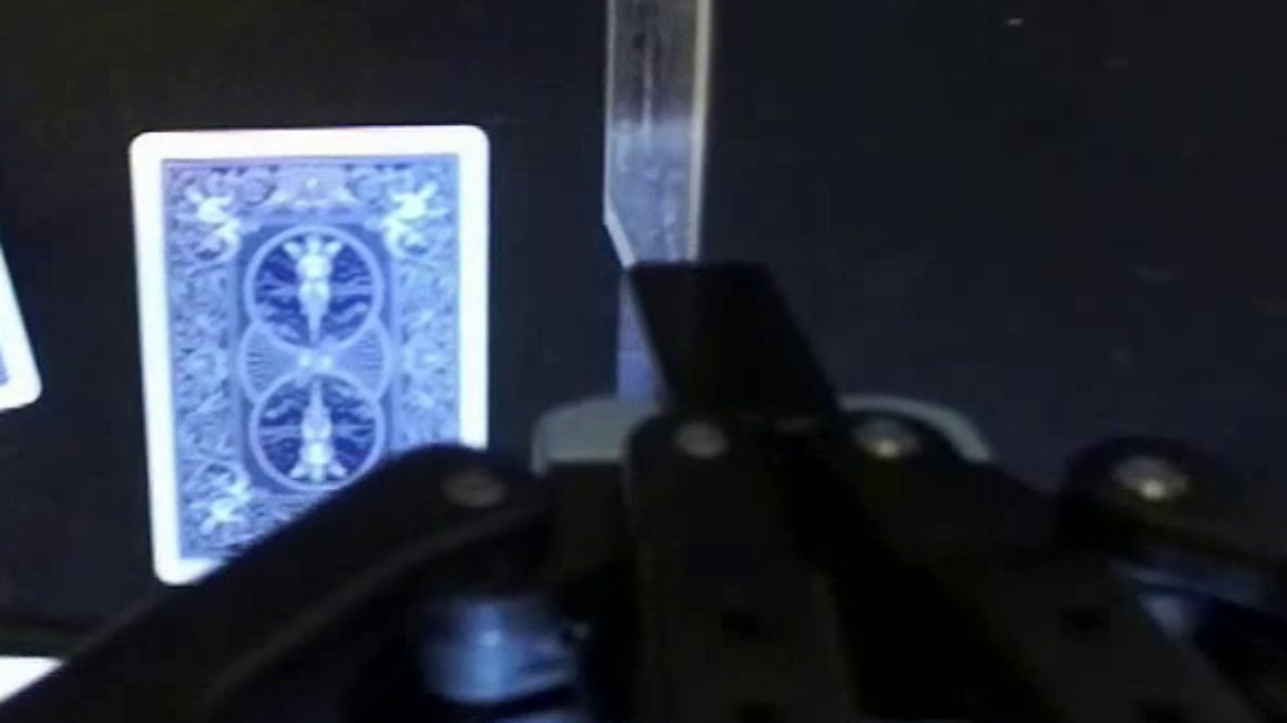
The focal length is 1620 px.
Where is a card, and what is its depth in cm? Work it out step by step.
Pixel: (303, 223)
Endpoints: (143, 358), (486, 340)
Size in pixels = sqrt((486 - 143)^2 + (358 - 340)^2) = 343 px
Real size: about 6.6 cm
Distance from the camera = focal length * real size / size in pixels = 1620 * 6.6 / 343 = 31.2 cm
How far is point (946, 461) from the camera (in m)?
0.125
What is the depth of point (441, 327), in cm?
31.0
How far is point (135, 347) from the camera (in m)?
0.310
